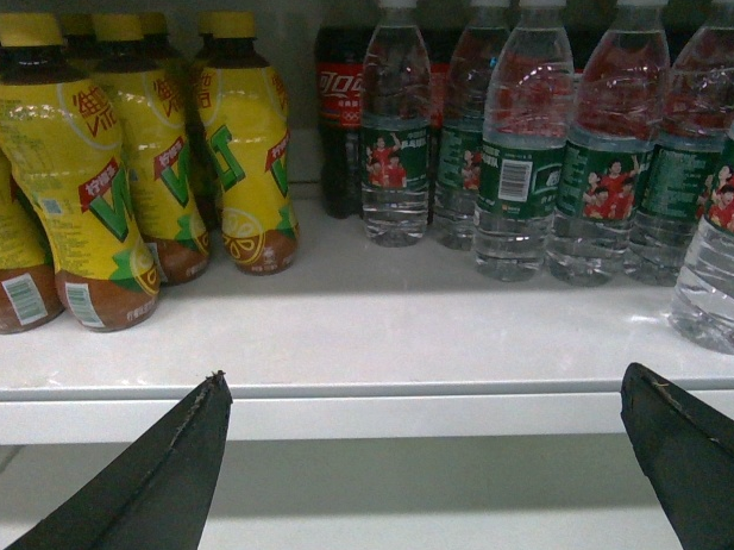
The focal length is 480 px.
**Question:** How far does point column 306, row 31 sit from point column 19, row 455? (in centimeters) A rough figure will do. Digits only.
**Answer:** 56

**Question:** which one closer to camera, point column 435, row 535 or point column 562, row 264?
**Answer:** point column 562, row 264

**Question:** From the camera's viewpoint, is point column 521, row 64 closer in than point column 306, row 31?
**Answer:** yep

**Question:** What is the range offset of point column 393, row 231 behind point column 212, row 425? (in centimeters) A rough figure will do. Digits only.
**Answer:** 37

